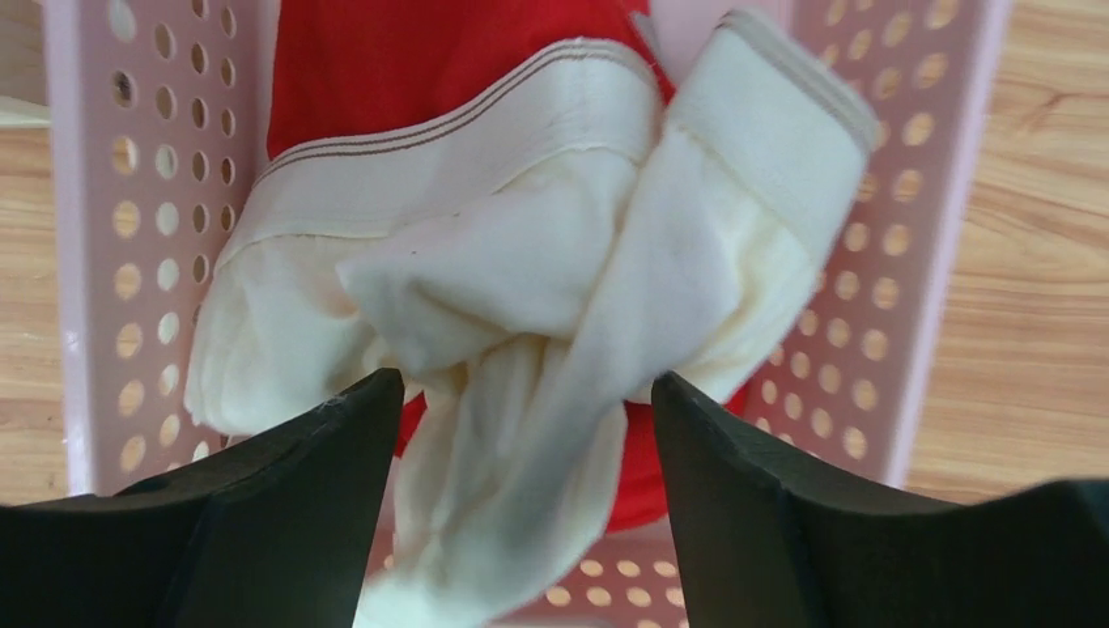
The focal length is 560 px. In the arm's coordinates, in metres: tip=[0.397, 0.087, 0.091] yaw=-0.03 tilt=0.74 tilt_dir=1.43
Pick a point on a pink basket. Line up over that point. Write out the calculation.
Pink basket: pixel (160, 64)
Spot straight below the gripper: (526, 384)
Offset right in the picture ≈ -0.090 m
Offset up in the picture ≈ 0.081 m
Picture right, in the arm's axes = (cos(yaw), sin(yaw)) = (cos(-0.03), sin(-0.03)) = (1.000, -0.030)
Picture up, in the arm's axes = (-sin(yaw), cos(yaw)) = (0.030, 1.000)
Move = offset right × picture right + offset up × picture up = -0.090 × (1.000, -0.030) + 0.081 × (0.030, 1.000) = (-0.088, 0.084) m
Target = tip + move = (0.397, 0.087) + (-0.088, 0.084) = (0.309, 0.171) m
Distance to move = √((-0.088)² + 0.084²) = 0.122 m
Lined up to begin with (within 0.02 m)? 0.122 ≥ 0.02, so no
